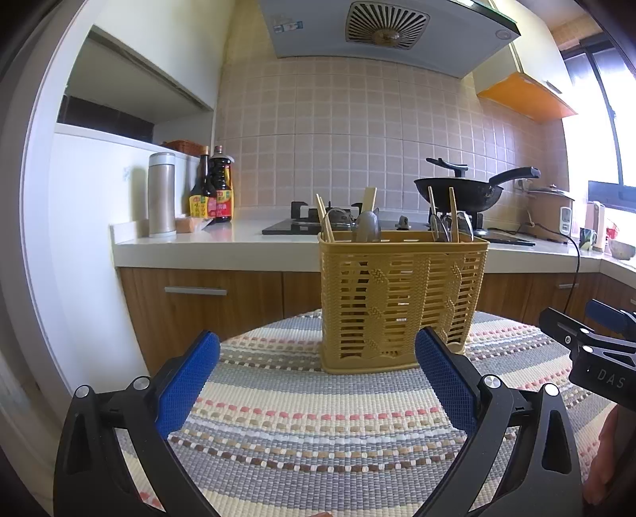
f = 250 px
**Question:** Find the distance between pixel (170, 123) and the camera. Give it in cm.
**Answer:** 84.4

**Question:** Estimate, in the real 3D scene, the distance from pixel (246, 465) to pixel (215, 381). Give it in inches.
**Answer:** 4.5

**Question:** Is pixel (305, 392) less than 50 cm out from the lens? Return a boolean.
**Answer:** true

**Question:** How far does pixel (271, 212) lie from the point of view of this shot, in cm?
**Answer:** 97.2

